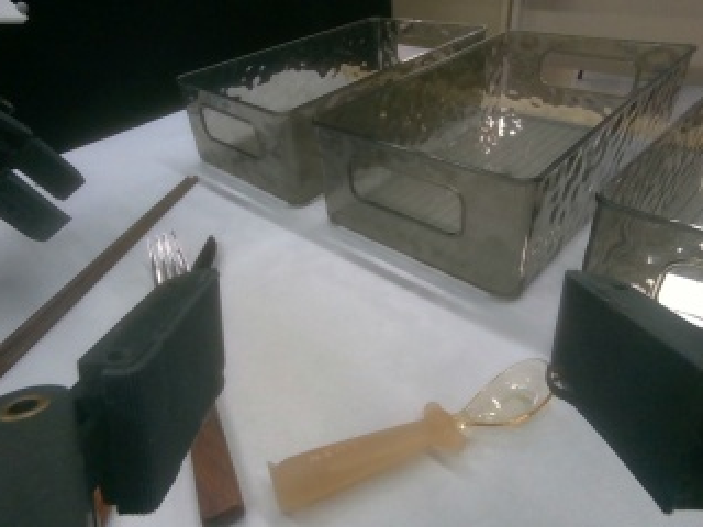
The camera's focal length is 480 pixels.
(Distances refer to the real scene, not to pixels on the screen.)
[request] Measure the point at (418, 479) to the point at (581, 490), straight line.
[reply] 6.2 centimeters
[request] Measure the point at (625, 194) to the point at (620, 418), straight line.
[reply] 18.6 centimeters
[request] Measure the point at (640, 396) to the point at (405, 332), straight line.
[reply] 18.4 centimeters
[request] How much distance separates the camera from the point at (620, 418)?
[reply] 8.0 centimeters
[request] Pick the nearer of the point at (418, 479) and the point at (625, 194).
[reply] the point at (418, 479)
[request] Is the point at (581, 490) more in the foreground than the point at (405, 332)? (Y/N)
[reply] Y
[request] How far from the camera would you say the point at (110, 152) is?
[reply] 49.0 centimeters
[request] Find the depth of the point at (640, 396).
[reply] 7.5 centimeters
